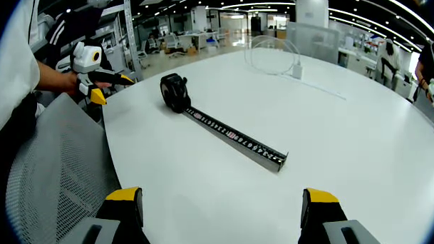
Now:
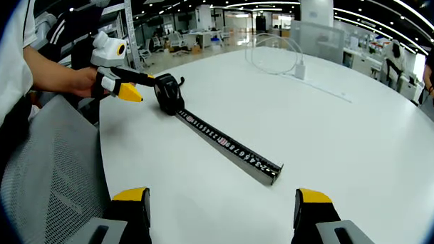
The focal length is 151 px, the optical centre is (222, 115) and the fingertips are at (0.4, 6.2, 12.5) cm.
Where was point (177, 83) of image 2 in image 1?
[183, 82]
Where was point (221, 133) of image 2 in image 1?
[229, 128]
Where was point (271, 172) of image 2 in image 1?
[277, 160]
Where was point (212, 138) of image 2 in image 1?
[221, 133]
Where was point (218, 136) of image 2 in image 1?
[226, 130]
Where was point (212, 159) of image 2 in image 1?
[220, 152]
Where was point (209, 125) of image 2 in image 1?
[217, 120]
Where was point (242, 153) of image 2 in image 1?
[250, 144]
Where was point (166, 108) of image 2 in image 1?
[173, 106]
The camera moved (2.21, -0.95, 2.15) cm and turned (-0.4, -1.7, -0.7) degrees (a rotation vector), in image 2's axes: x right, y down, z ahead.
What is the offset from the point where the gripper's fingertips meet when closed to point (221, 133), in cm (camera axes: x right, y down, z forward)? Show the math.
Same point in image 1: (229, 128)
Lens distortion: small
Corrected for the turn = (229, 128) rotated by (0.4, 1.7, 0.7) degrees = (233, 127)
Disparity in x = 233 − 221 = 12 px
Pixels from centre = 233 − 222 = 11 px
Depth = (focal length × move right − pixels from centre × move ahead) ÷ disparity = (151 × 2.21 − 11 × 2.15) ÷ 12 = (333.71 − 23.65) ÷ 12 = 310.06 ÷ 12 = 25.8 cm
Right of the camera = (x − centre x) × depth ÷ focal length = (221 − 222) × 25.8 ÷ 151 = -0.2 cm
Down from the camera = (y − centre y) × depth ÷ focal length = (133 − 115) × 25.8 ÷ 151 = 3.1 cm
From the fingertips = (right, down, depth) − fingertips = (-0.2, 3.1, 25.8) − (0.4, 6.2, 12.5) = (-0.6, -3.1, 13.3) cm
Between the fingers? no
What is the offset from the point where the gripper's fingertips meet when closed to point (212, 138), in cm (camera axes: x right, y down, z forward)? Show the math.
Same point in image 1: (221, 133)
Lens distortion: small
Corrected for the turn = (221, 133) rotated by (0.4, 1.7, 0.7) degrees = (225, 132)
Disparity in x = 225 − 212 = 13 px
Pixels from centre = 225 − 222 = 3 px
Depth = (focal length × move right − pixels from centre × move ahead) ÷ disparity = (151 × 2.21 − 3 × 2.15) ÷ 13 = (333.71 − 6.45) ÷ 13 = 327.26 ÷ 13 = 25.2 cm
Right of the camera = (x − centre x) × depth ÷ focal length = (212 − 222) × 25.2 ÷ 151 = -1.7 cm
Down from the camera = (y − centre y) × depth ÷ focal length = (138 − 115) × 25.2 ÷ 151 = 3.8 cm
From the fingertips = (right, down, depth) − fingertips = (-1.7, 3.8, 25.2) − (0.4, 6.2, 12.5) = (-2.1, -2.4, 12.7) cm
Between the fingers? no
